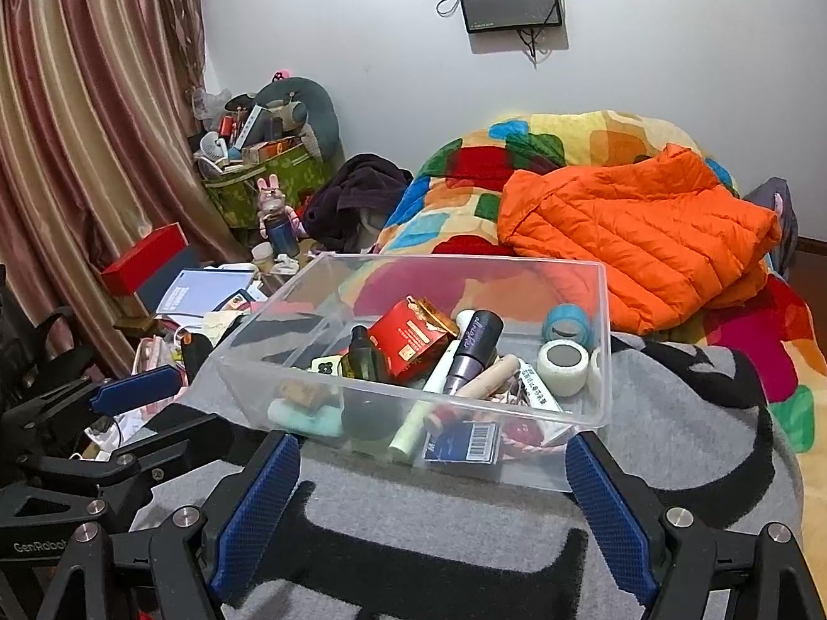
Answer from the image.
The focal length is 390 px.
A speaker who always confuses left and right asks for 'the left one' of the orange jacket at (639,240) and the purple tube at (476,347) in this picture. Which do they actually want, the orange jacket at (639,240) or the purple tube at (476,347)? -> The orange jacket
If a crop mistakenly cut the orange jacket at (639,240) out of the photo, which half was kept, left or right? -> Left
